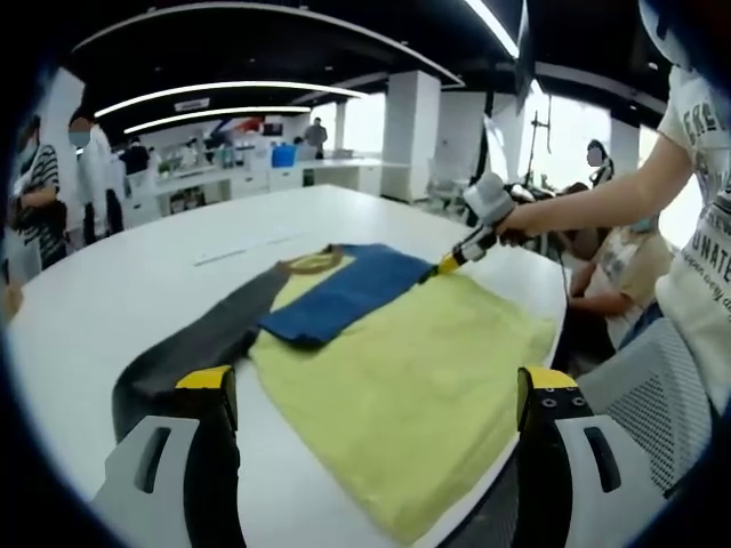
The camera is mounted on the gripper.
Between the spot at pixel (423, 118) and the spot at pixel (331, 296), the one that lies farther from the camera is the spot at pixel (423, 118).
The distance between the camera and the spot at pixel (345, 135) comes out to 17.5 ft.
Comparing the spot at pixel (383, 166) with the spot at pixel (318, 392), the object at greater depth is the spot at pixel (383, 166).
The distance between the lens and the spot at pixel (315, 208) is 2.6 ft.
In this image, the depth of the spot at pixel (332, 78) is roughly 13.3 ft.
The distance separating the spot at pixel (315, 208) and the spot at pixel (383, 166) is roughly 9.1 ft.
